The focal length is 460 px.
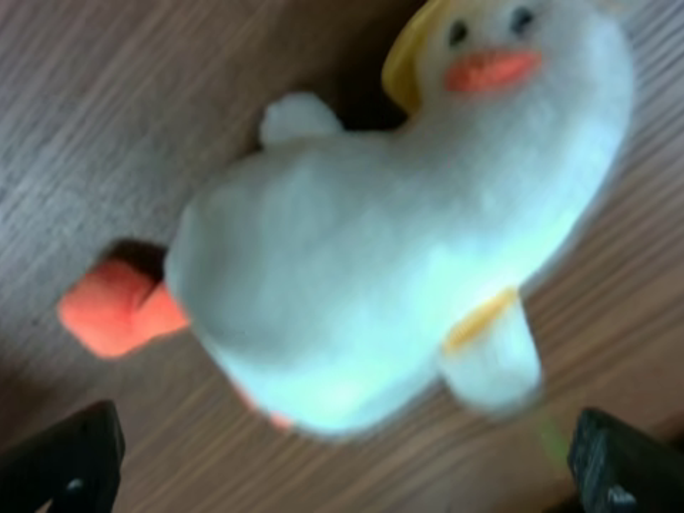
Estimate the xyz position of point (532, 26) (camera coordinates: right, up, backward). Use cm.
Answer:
(3.8, 4.5, -8.9)

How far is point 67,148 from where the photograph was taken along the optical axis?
0.138 m

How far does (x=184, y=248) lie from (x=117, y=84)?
0.186 ft

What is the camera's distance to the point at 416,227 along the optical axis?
90 millimetres

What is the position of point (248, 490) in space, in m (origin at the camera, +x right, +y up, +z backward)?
(-0.048, -0.121, -0.240)

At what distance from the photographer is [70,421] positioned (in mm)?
81

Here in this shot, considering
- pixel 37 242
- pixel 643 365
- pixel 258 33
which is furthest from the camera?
pixel 643 365

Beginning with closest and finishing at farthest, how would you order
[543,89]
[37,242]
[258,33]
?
[543,89]
[258,33]
[37,242]

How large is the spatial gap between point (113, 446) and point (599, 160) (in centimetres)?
11.2

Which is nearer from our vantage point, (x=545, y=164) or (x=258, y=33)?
(x=545, y=164)

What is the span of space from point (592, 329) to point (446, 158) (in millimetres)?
150

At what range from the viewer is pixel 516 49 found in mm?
90

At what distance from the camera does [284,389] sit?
104 mm

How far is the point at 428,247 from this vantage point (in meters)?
0.090

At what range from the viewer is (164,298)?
14.3cm

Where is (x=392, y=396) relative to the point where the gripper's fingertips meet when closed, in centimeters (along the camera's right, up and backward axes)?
(0.9, 0.2, -1.2)

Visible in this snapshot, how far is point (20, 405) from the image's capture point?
0.634 ft

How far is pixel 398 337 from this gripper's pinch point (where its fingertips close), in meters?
0.020

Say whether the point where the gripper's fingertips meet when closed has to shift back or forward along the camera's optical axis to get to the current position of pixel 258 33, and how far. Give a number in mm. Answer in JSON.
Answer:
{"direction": "forward", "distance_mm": 31}

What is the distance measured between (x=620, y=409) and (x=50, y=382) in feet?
0.872

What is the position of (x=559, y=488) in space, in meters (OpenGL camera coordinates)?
(0.129, -0.137, -0.268)

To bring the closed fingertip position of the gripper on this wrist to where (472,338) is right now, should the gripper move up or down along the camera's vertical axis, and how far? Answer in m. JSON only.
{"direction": "up", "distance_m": 0.017}

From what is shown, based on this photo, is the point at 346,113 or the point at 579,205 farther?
the point at 346,113

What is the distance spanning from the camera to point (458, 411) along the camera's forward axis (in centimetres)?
22.1

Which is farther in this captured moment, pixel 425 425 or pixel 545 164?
pixel 425 425

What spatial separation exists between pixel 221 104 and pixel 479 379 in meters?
0.103

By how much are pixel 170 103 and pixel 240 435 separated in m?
0.151
